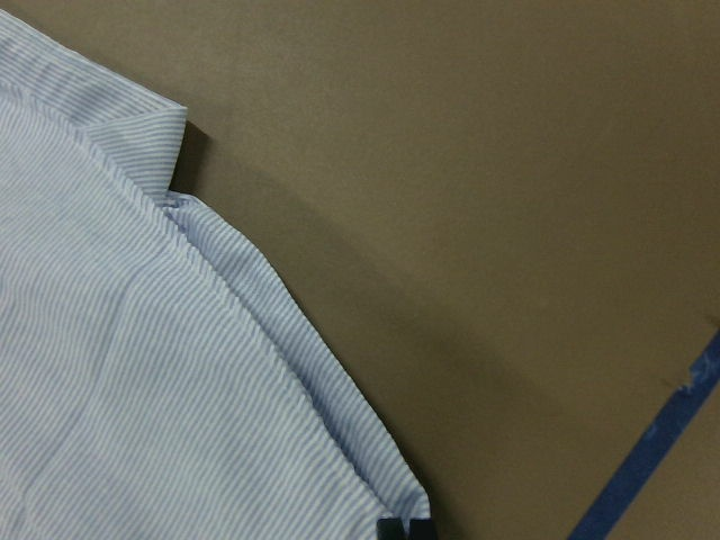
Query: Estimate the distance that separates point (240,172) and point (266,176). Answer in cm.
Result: 1.2
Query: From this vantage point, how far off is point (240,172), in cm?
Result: 22.6
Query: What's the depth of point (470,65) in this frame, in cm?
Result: 21.7
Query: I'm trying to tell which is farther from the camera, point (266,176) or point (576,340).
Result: point (266,176)
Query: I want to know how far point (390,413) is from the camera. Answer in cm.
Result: 19.9
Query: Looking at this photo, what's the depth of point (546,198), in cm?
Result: 20.2
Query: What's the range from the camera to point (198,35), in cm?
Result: 24.1
